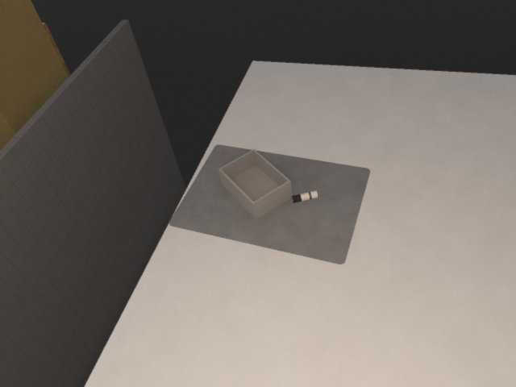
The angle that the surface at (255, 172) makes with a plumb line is 89°.
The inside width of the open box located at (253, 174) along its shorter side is 3.2 inches.
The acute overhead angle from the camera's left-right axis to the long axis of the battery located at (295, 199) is 10°.
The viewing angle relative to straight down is 43°.
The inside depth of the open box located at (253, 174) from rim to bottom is 1.7 inches.
